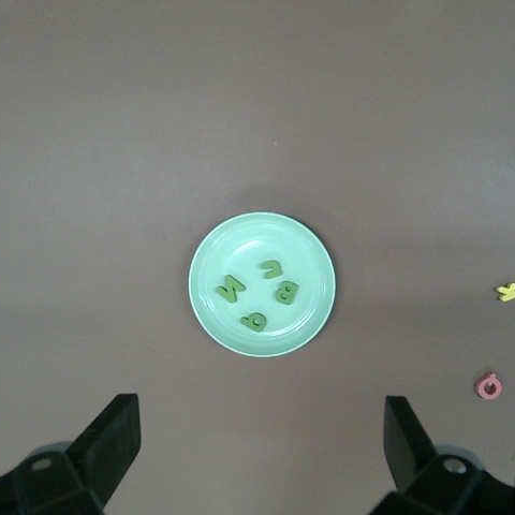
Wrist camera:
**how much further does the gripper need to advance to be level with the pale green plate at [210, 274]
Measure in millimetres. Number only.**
419

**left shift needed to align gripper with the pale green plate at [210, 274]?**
yes

